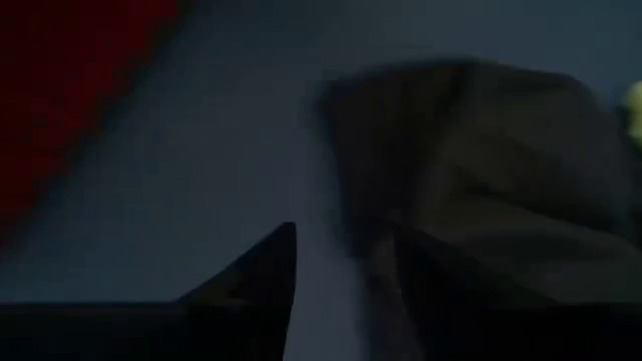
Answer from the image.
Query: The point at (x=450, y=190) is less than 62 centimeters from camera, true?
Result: Yes
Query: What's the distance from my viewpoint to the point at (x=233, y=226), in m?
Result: Around 0.274 meters.
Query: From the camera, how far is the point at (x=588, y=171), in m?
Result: The camera is 0.275 meters from the point at (x=588, y=171).
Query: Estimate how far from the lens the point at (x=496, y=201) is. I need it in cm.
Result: Estimated at 27.9 centimeters.
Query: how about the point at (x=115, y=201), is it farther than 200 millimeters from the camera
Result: Yes
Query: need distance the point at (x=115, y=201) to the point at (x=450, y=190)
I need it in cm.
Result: roughly 27.7 centimeters
